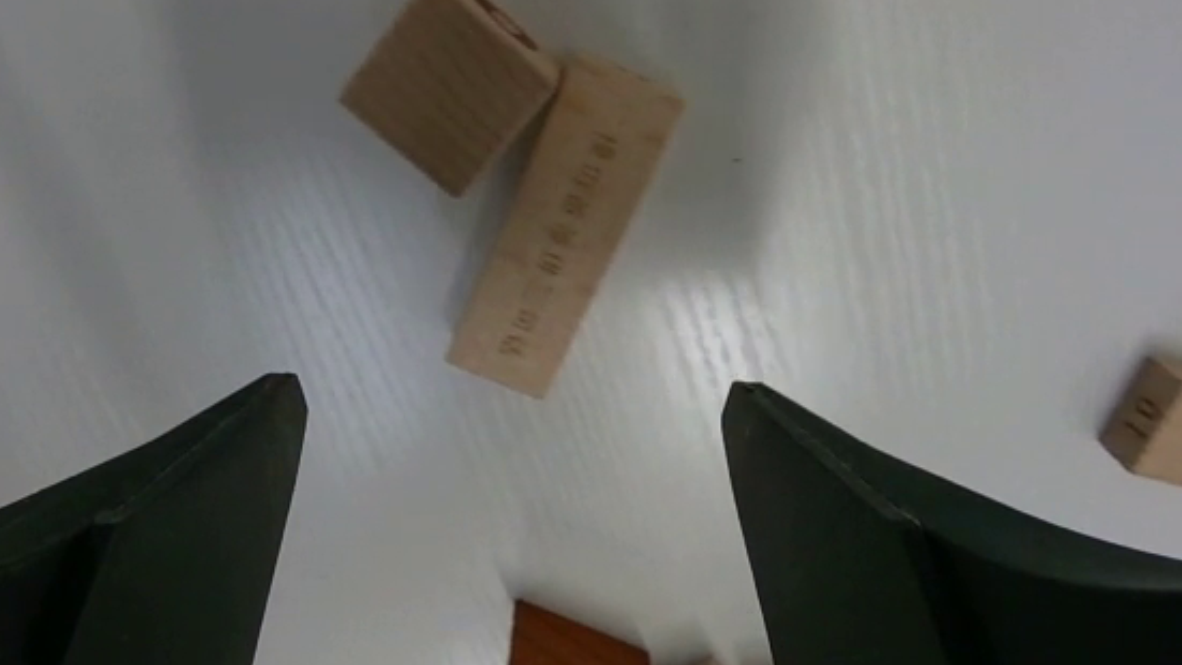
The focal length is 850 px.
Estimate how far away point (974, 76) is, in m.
0.175
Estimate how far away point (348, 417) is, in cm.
21.3
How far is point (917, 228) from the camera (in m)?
0.187
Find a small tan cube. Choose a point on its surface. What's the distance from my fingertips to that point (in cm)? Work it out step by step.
Where the fingertips would meet: pixel (506, 403), depth ≈ 14.9 cm
Small tan cube: pixel (451, 86), depth ≈ 15.6 cm
Ahead = object depth - fingertip depth = 15.6 - 14.9 = 0.7 cm
Right of the fingertips ≈ -1.0 cm
Down from the fingertips ≈ -5.7 cm
Straight-line distance = √(ahead² + right² + down²) = √(0.7² + (-1.0)² + (-5.7)²) = 5.8 cm
